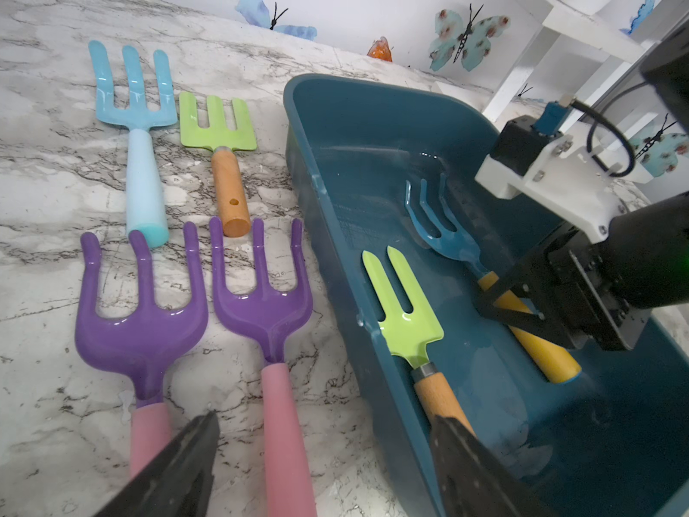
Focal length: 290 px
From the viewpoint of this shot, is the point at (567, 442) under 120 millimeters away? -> no
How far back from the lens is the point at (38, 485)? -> Depth: 122 millimeters.
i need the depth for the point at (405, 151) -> That's 361 millimeters.
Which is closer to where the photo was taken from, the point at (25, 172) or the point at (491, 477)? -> Going with the point at (491, 477).
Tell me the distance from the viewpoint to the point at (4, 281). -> It's roughly 157 millimeters from the lens.
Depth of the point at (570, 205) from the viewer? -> It's 187 millimeters away.
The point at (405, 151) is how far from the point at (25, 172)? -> It comes to 354 millimeters.
